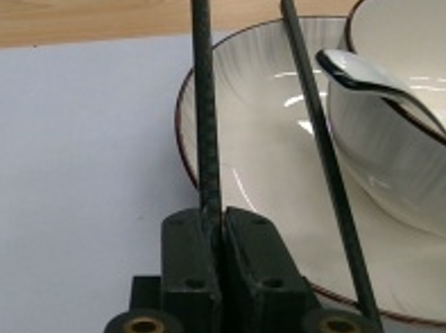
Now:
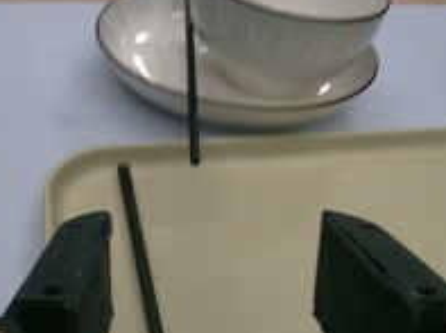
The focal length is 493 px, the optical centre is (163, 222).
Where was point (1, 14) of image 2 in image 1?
[16, 67]
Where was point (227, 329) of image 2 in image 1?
out of view
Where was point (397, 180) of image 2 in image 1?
out of view
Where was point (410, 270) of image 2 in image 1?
on the gripper
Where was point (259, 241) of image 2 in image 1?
out of view
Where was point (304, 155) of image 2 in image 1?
out of view
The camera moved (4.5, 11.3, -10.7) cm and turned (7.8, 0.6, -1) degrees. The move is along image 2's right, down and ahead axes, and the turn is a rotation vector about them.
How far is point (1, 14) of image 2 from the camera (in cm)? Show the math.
In image 1: (16, 67)
Lens distortion: small
Corrected for the turn = (16, 67) rotated by (-7.8, -0.6, 1) degrees = (17, 135)
Parallax in y = 135 - 14 = 121 px
Pixels from centre = 135 - 222 = -87 px
Depth = (focal length * move down - pixels from centre * move ahead) / parallax = (493 * 11.3 - (-87) * (-10.7)) / 121 = (5570.9 - 930.9) / 121 = 4640 / 121 = 38.3 cm
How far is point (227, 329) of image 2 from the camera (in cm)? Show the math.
In image 1: out of view, so can't triangulate
Estimated depth ~ 19.1 cm
